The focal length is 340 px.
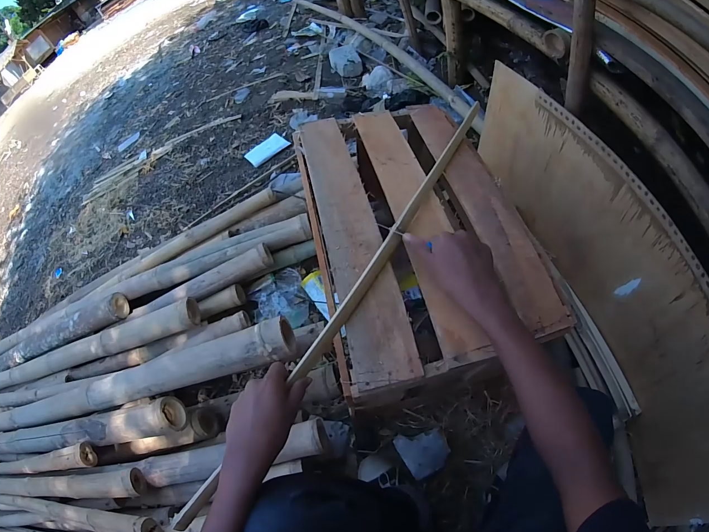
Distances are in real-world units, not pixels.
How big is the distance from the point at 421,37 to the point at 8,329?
2.987m

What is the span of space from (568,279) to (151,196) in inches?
68.31

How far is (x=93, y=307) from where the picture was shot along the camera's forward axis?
0.884m

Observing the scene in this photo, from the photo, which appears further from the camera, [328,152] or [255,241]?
[255,241]

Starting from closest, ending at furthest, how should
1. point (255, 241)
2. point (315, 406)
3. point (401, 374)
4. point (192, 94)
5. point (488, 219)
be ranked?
1. point (401, 374)
2. point (488, 219)
3. point (315, 406)
4. point (255, 241)
5. point (192, 94)

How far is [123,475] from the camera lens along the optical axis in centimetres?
49.2

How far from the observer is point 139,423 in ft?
1.862

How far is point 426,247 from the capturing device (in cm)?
45.8

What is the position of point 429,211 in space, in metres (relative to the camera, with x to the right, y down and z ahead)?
(0.128, -0.092, 0.567)

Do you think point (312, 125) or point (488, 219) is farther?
point (312, 125)

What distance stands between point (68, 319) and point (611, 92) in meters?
1.749

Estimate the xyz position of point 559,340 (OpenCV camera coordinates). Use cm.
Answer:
(48.0, 16.4, 67.5)

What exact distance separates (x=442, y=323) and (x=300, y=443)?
0.355 m

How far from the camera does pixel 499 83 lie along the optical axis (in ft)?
2.555

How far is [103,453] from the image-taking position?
0.669 meters

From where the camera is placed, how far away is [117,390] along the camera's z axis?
24.33 inches

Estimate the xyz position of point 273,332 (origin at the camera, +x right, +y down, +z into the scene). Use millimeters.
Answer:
(-145, 120, 593)

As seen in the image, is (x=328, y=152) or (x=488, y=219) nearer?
(x=488, y=219)

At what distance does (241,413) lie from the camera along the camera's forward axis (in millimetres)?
335

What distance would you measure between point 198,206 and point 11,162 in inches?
222.14

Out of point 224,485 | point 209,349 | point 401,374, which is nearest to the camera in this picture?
point 224,485

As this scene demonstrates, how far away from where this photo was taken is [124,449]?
690mm

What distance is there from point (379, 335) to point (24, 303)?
2.301 meters
